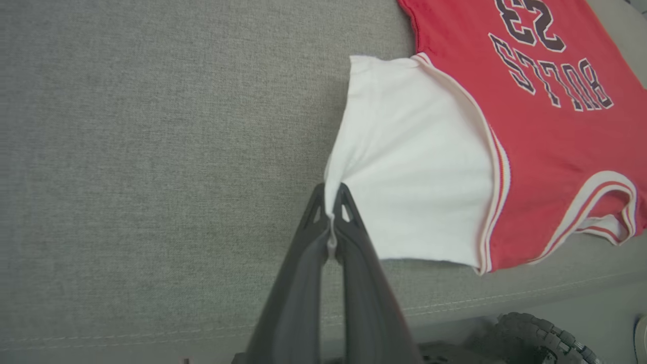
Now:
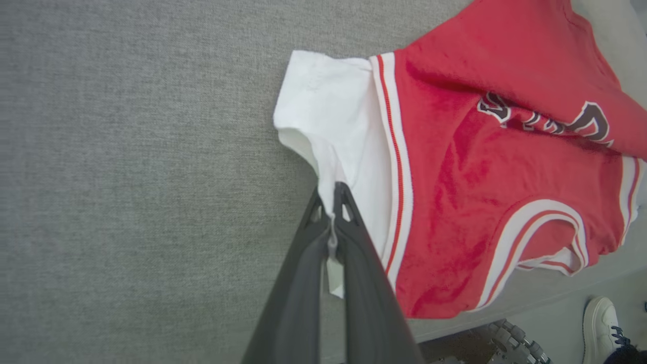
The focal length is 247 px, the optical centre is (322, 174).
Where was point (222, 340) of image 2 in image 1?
[334, 277]
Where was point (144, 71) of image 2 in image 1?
[281, 68]
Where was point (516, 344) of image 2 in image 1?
[567, 348]
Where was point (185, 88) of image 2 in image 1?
[308, 80]
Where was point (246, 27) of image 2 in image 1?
[347, 39]
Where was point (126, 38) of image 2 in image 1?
[268, 45]
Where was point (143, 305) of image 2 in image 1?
[279, 240]
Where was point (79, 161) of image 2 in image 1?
[239, 128]
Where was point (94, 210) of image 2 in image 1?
[249, 164]
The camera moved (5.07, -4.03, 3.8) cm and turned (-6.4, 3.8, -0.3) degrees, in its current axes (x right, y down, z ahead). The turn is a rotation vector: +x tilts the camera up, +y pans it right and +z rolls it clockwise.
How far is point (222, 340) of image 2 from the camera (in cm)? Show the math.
Match in image 1: (334, 277)
Lens distortion: small
Without the rotation = (334, 277) rotated by (6.4, -3.8, 0.3) degrees = (317, 246)
Disparity in x = 317 - 222 = 95 px
Pixels from centre = 317 - 322 = -5 px
Depth = (focal length * move right - pixels from centre * move ahead) / disparity = (247 * 5.07 - (-5) * 3.8) / 95 = (1252.29 - (-19)) / 95 = 1271.29 / 95 = 13.4 cm
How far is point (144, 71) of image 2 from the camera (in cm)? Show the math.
Match in image 1: (281, 68)
Lens distortion: small
Without the rotation = (281, 68) rotated by (6.4, -3.8, 0.3) degrees = (262, 31)
Disparity in x = 262 - 144 = 118 px
Pixels from centre = 262 - 322 = -60 px
Depth = (focal length * move right - pixels from centre * move ahead) / disparity = (247 * 5.07 - (-60) * 3.8) / 118 = (1252.29 - (-228)) / 118 = 1480.29 / 118 = 12.5 cm
